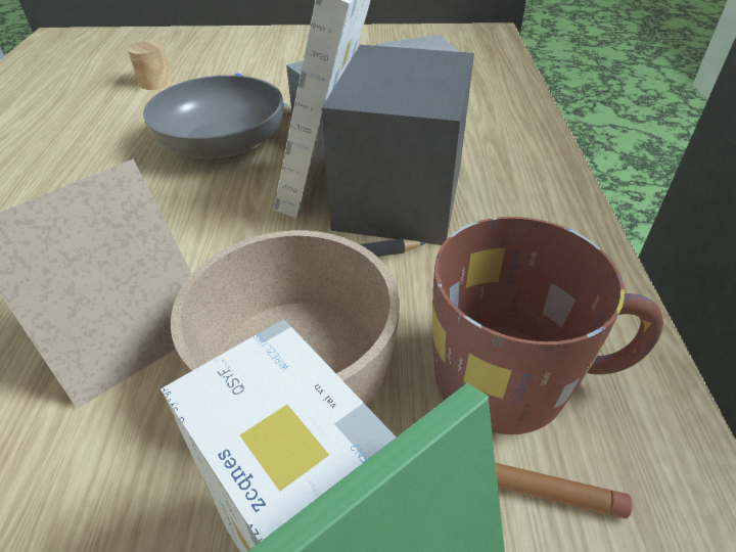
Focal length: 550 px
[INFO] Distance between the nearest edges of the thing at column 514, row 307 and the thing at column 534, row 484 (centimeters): 1.9 cm
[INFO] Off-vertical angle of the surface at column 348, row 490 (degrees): 74 degrees
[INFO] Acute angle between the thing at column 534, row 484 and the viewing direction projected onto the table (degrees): 74 degrees
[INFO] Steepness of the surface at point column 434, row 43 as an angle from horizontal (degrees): 0 degrees
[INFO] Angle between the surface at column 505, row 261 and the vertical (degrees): 3 degrees
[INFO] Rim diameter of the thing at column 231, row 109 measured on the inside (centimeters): 11.5 cm
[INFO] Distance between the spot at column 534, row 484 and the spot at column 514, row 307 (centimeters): 10.5 cm
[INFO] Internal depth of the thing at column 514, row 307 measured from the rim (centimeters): 7.9 cm
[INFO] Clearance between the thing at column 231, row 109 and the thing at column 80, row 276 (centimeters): 12.6 cm
